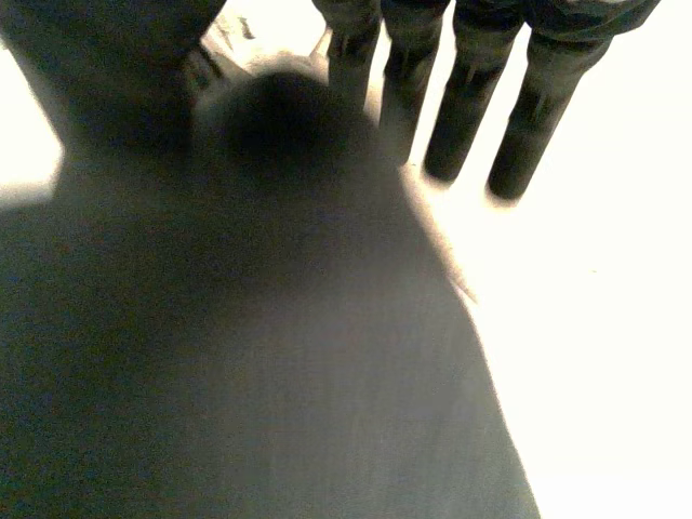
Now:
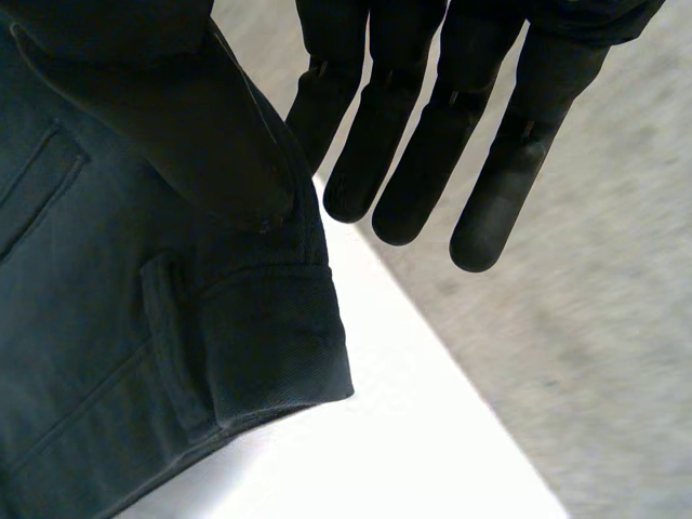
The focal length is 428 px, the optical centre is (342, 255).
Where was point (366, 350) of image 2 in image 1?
[522, 425]
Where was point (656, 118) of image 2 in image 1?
out of view
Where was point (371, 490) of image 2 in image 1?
out of view
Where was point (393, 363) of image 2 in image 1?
[549, 439]
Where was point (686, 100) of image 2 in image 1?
out of view
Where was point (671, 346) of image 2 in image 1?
out of view
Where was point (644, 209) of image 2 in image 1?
out of view
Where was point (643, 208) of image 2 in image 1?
out of view
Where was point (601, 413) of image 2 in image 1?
out of view
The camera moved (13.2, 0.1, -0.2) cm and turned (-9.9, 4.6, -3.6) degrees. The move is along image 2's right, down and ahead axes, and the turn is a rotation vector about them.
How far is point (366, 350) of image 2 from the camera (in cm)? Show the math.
Match in image 1: (522, 425)
Lens distortion: small
Corrected for the turn = (522, 425) rotated by (9.9, -4.6, 3.6) degrees = (467, 350)
Parallax in x = 467 - 366 = 101 px
Pixels from centre = 467 - 342 = 125 px
Depth = (focal length * move right - pixels from centre * move ahead) / parallax = (428 * 13.2 - 125 * (-0.2)) / 101 = (5649.6 - (-25)) / 101 = 5674.6 / 101 = 56.2 cm
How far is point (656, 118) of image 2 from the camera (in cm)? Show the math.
Match in image 1: out of view, so can't triangulate
Estimated depth: about 52.0 cm
